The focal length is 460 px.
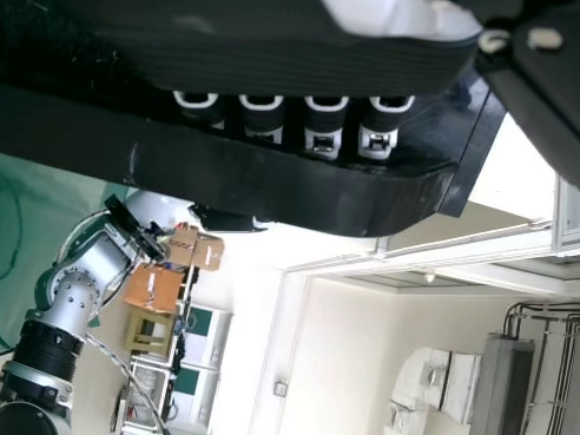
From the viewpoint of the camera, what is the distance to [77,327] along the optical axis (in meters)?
0.373

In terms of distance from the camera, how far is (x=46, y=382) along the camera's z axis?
0.338 m

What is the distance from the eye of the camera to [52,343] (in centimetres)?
35.5

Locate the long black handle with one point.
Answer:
(205, 183)

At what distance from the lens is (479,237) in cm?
233.9

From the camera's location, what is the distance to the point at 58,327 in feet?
1.186

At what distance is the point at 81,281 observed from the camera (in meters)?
0.386

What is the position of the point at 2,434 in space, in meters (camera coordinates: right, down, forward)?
(-0.230, 0.177, 0.299)

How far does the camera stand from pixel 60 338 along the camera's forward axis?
0.360 m

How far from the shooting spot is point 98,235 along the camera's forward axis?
403mm
